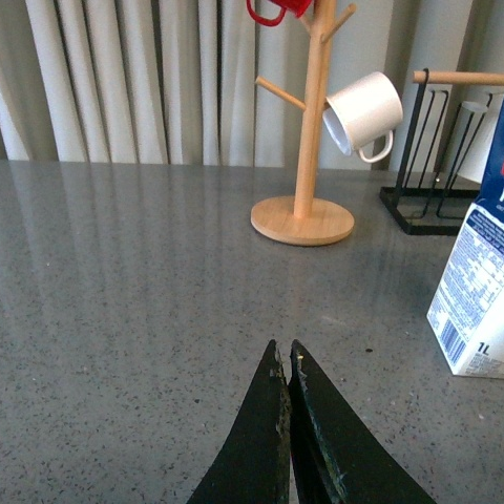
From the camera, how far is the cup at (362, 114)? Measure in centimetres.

44 centimetres

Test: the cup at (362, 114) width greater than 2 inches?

yes

